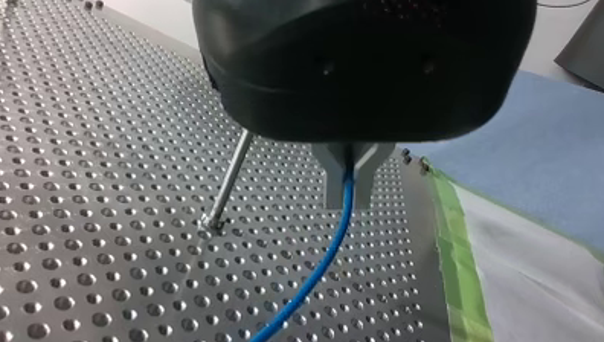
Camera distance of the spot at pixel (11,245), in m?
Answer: 0.251
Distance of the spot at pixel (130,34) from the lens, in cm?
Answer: 62.9
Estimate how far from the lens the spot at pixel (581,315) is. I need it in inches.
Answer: 19.9
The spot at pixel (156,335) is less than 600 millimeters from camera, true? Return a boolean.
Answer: True
